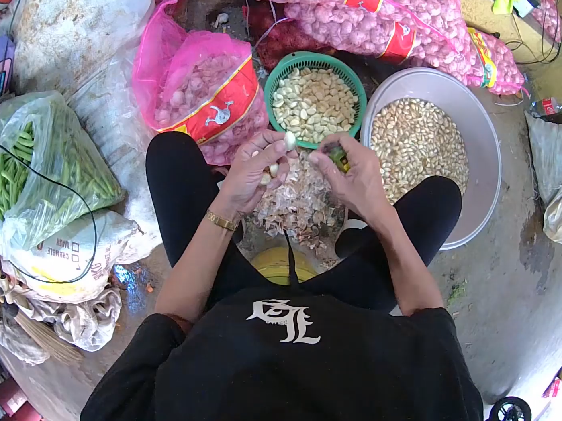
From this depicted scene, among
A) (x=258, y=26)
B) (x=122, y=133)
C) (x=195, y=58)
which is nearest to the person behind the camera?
(x=122, y=133)

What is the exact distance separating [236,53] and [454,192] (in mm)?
564

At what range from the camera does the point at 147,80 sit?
46.0 centimetres

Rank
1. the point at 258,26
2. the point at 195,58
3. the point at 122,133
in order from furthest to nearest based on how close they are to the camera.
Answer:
the point at 258,26
the point at 195,58
the point at 122,133

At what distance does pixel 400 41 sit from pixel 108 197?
915mm

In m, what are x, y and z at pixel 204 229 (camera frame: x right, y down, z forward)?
(-0.109, 0.027, 0.343)

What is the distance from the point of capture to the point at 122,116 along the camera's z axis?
1.365 ft

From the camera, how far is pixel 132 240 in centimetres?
60.1

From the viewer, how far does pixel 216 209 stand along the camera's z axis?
1.122 ft

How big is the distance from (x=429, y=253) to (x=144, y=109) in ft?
2.26

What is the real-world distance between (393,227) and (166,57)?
0.60m

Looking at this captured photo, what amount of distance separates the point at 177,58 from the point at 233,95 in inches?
7.36

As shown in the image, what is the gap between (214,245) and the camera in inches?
13.55

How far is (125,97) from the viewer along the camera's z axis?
41.0 cm

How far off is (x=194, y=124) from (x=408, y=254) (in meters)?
0.51

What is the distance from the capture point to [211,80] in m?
0.53

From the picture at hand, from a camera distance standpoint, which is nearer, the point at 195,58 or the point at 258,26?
the point at 195,58

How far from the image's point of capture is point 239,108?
1.752 feet

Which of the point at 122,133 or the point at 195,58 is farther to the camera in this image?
the point at 195,58

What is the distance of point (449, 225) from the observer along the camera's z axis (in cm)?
38.9

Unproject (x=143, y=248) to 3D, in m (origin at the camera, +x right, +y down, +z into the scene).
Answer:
(-0.409, 0.114, 0.654)

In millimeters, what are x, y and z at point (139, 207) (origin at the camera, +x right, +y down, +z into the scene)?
(-358, -5, 557)
